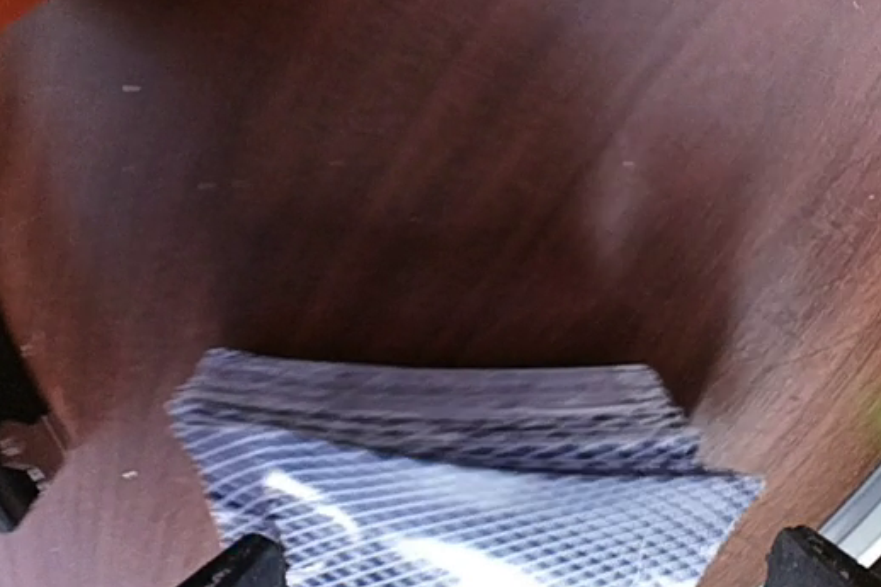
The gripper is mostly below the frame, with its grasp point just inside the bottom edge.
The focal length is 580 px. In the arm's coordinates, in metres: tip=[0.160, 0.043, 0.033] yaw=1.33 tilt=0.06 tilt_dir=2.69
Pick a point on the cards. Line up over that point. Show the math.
Cards: at (461, 490)
Spot straight below the gripper: (527, 574)
Error right in the picture ≈ -0.009 m
Error up in the picture ≈ 0.021 m
Picture right, in the arm's axes = (cos(yaw), sin(yaw)) = (cos(1.33), sin(1.33)) = (0.238, 0.971)
Picture up, in the arm's axes = (-sin(yaw), cos(yaw)) = (-0.971, 0.238)
Move = error right × picture right + error up × picture up = -0.009 × (0.238, 0.971) + 0.021 × (-0.971, 0.238) = (-0.023, -0.004) m
Target = tip + move = (0.160, 0.043) + (-0.023, -0.004) = (0.137, 0.039) m
Length of the move = √((-0.023)² + (-0.004)²) = 0.023 m
Already lined up (within 0.02 m)? 0.023 ≥ 0.02, so no
